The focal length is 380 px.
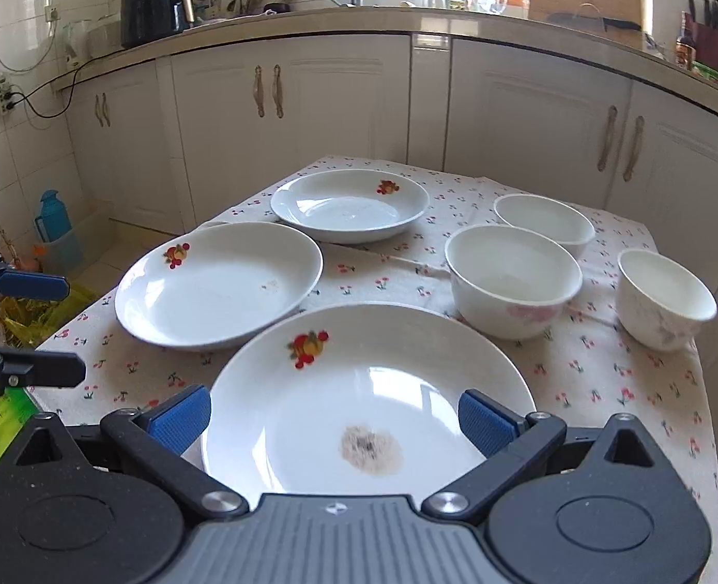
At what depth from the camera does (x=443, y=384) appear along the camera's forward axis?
235 mm

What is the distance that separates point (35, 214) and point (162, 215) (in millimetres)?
679

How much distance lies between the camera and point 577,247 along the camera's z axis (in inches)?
12.17

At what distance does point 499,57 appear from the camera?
627 mm

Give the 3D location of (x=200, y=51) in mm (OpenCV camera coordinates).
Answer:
(-436, -686, 867)

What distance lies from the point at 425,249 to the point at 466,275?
8.9cm

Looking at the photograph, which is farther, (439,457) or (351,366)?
(351,366)

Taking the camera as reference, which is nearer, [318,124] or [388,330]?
[388,330]

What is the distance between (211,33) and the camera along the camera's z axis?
0.782 m

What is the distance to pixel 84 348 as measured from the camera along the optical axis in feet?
0.876

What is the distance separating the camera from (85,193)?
1.471 metres

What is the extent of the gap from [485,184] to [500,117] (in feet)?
0.885

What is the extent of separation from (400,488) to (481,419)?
0.095 m

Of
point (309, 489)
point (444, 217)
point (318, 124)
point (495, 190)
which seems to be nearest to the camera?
point (309, 489)

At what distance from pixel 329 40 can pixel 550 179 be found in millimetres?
575

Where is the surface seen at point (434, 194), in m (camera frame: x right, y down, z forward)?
(0.106, -0.134, 0.515)

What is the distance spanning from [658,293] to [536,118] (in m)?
0.514

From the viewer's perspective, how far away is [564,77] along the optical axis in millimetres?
591

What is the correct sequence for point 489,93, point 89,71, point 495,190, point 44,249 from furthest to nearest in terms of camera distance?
1. point 44,249
2. point 89,71
3. point 489,93
4. point 495,190

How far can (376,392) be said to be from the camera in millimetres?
236

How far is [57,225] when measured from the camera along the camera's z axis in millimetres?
1219

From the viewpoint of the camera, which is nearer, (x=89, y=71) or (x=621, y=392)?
(x=621, y=392)

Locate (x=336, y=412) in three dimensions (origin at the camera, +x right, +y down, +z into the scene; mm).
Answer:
(-13, 73, 226)
